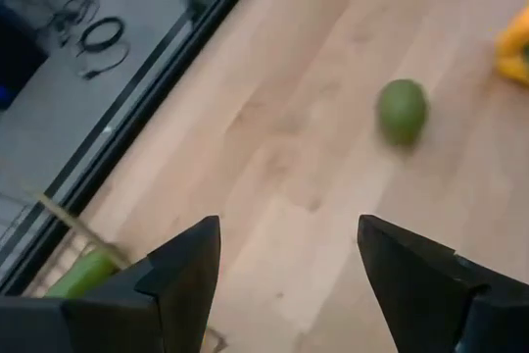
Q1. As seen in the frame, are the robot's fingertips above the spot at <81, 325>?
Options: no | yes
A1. yes

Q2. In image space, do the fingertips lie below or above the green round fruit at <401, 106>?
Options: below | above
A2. below

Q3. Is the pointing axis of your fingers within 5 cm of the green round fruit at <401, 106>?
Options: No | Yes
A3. No

